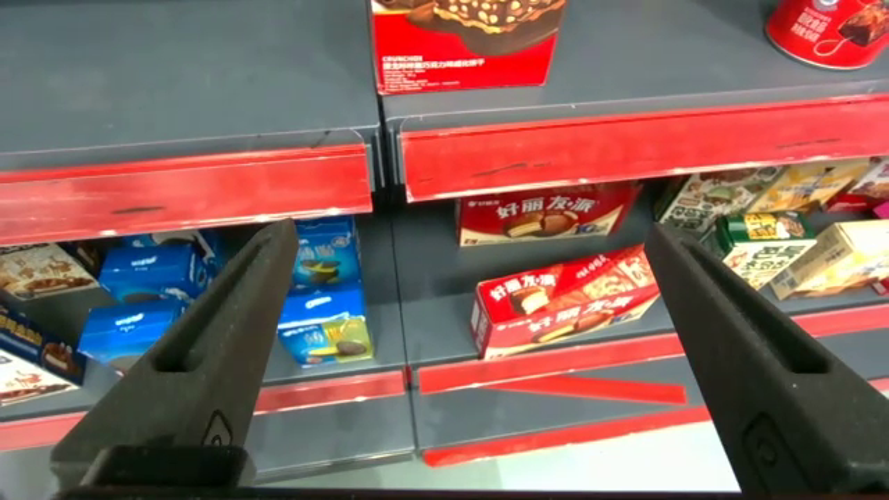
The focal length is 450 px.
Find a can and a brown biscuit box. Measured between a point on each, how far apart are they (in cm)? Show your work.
Can: at (828, 32), depth ~ 25.9 cm
Brown biscuit box: at (452, 43), depth ~ 24.2 cm
Difference across the image ~ 21.9 cm
Depth difference = 25.9 - 24.2 = 1.7 cm
Total distance = sqrt(difference across the image**2 + depth difference**2) = sqrt(21.9**2 + 1.7**2) = 22.0 cm
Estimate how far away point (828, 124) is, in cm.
27.9
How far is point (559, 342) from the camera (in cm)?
58.3
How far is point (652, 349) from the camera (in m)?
0.612
